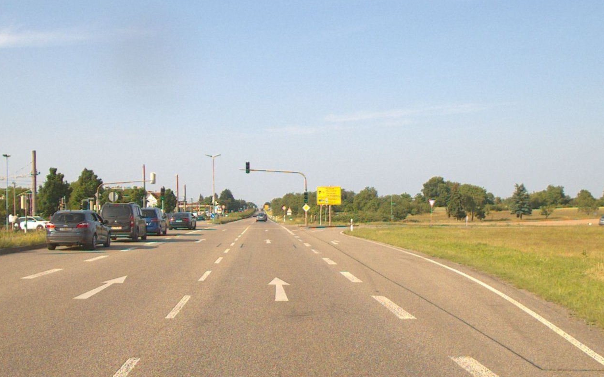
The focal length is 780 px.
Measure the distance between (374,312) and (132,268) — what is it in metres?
9.84

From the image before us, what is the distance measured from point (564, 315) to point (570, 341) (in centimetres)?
236

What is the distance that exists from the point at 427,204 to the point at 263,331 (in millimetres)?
71383

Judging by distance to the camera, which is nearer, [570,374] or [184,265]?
[570,374]

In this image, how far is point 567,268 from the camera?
19.3 meters

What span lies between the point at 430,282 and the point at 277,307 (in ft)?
18.7

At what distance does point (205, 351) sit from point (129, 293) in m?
6.01

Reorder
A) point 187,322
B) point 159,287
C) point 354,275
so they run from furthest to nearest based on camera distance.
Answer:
point 354,275 > point 159,287 > point 187,322

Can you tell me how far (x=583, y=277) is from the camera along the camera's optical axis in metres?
17.6

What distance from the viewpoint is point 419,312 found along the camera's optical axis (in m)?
11.7

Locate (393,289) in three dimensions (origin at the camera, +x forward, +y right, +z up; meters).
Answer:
(15.13, 1.77, -1.88)

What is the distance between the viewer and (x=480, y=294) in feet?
47.5

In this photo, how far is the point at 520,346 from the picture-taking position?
8.94 metres

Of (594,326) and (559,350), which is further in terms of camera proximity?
(594,326)

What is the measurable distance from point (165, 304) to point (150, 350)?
414 cm

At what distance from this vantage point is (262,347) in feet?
28.0

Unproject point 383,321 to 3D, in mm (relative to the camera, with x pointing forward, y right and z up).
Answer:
(10790, 1135, -1758)

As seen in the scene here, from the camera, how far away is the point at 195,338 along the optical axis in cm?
915

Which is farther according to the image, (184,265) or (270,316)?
(184,265)

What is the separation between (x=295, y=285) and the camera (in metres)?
15.8

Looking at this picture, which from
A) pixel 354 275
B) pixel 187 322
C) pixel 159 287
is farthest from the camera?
pixel 354 275

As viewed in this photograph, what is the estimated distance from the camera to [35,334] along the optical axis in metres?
9.26

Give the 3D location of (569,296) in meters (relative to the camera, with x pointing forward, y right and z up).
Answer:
(13.86, 4.72, -1.83)
